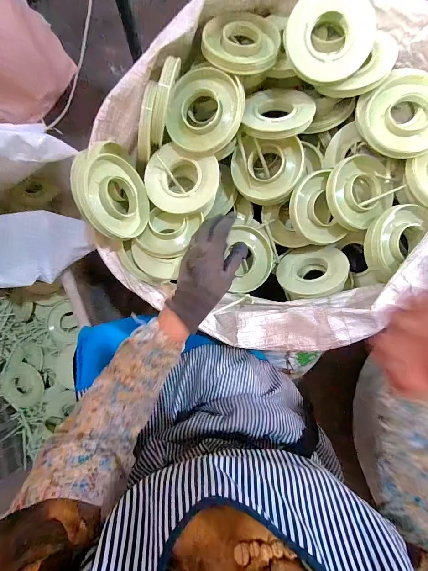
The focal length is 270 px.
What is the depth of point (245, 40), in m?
0.443
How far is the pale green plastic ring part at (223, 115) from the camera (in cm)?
45.2
